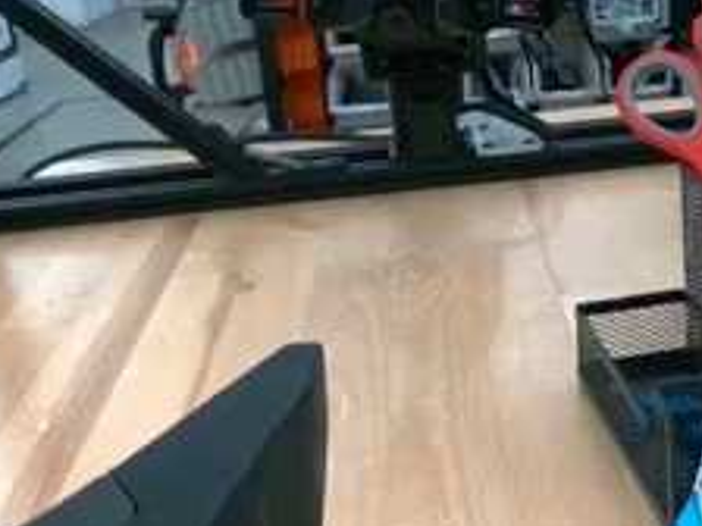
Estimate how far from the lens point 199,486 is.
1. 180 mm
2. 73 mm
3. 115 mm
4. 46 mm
2
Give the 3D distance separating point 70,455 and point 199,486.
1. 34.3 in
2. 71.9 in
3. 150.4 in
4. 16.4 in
4
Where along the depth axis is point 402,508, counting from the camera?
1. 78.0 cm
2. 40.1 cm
2
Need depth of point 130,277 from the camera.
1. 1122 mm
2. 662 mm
2
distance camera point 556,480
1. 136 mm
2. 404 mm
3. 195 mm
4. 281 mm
2
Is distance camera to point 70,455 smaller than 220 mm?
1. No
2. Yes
1
